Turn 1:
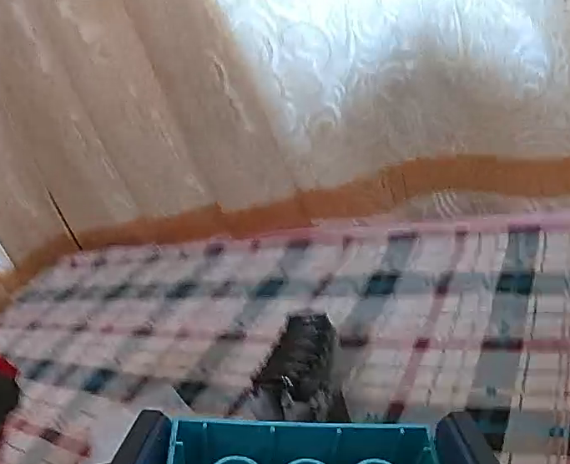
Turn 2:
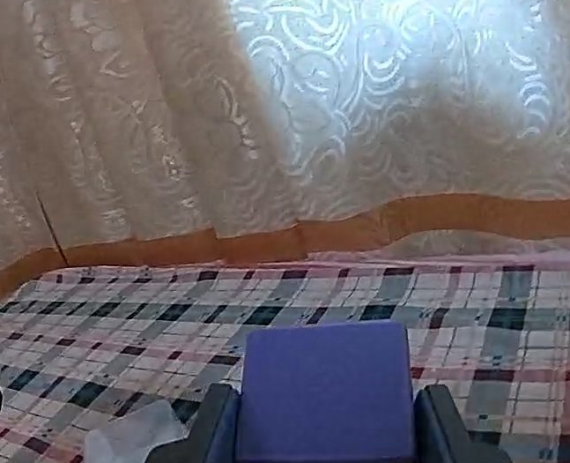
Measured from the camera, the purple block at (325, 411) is 11.0 cm away.
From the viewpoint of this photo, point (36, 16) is 45.5 cm away.
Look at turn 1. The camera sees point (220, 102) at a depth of 39.2 cm.
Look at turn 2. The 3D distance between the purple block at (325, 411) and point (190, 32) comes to 34.4 cm.
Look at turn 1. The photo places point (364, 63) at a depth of 35.8 cm.
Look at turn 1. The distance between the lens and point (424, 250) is 33.5 cm.
